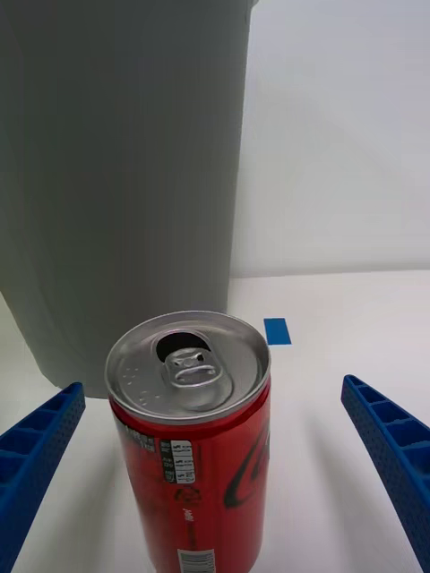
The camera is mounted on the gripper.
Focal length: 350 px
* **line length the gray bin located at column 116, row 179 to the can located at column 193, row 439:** 0.124 m
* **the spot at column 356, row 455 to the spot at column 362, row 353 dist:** 0.096 m
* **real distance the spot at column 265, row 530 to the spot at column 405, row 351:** 0.179 m
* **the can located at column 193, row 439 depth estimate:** 0.094 m
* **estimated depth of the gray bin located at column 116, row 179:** 0.166 m
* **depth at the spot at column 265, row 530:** 0.163 m
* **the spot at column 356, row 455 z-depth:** 0.196 m
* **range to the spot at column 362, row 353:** 0.273 m
